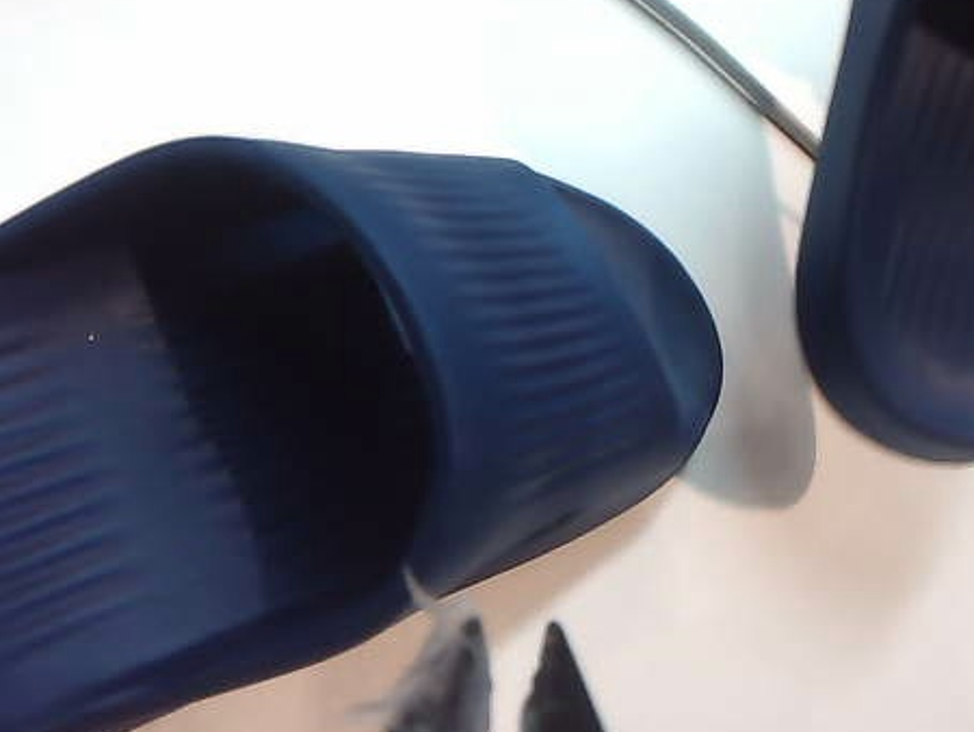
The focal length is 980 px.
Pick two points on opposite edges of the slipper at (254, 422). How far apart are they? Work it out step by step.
Actual size ≈ 10.4 cm
Edge pixels: (151, 150), (340, 648)
Size in the image = √((340 − 151)² + (648 − 150)²) = 533 px
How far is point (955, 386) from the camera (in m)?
0.266
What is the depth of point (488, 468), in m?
0.186
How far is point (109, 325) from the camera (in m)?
0.203
